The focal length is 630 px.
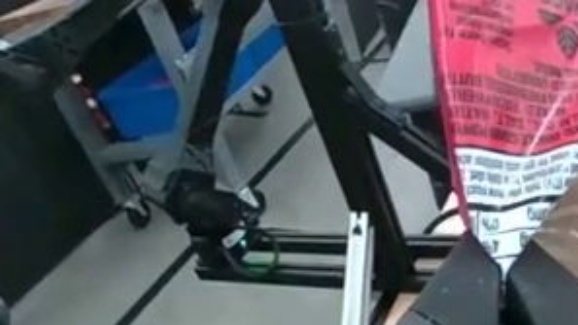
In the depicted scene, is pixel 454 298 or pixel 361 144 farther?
pixel 361 144

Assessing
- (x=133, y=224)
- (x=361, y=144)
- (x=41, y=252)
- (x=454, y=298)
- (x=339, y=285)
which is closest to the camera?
(x=454, y=298)

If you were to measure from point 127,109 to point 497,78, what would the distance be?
2882mm

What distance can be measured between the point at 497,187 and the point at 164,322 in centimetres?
247.9

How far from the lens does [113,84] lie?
2.926 metres

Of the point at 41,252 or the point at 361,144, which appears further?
the point at 41,252

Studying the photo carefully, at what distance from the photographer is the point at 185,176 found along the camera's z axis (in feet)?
2.436

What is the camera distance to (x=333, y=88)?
532mm

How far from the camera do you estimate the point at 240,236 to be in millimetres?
798

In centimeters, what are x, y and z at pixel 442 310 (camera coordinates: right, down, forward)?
(1.8, 1.7, 7.2)

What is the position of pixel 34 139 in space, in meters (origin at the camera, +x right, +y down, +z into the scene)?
(-1.023, -0.099, 2.887)

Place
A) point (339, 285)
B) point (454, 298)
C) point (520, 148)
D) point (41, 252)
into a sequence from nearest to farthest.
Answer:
point (454, 298), point (520, 148), point (339, 285), point (41, 252)

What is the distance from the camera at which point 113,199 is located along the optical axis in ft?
10.283

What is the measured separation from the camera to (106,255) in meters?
3.090

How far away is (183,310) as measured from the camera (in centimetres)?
247.6

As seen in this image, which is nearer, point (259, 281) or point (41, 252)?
point (259, 281)

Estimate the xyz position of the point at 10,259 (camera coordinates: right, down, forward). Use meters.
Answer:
(-1.085, 0.389, 2.828)

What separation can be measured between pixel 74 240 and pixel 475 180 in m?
3.096

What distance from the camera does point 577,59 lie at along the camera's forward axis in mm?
101

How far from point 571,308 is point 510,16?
2.04 inches

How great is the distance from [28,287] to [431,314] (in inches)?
119.99

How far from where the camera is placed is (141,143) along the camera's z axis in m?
2.933

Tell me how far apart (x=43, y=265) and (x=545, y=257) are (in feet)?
10.019
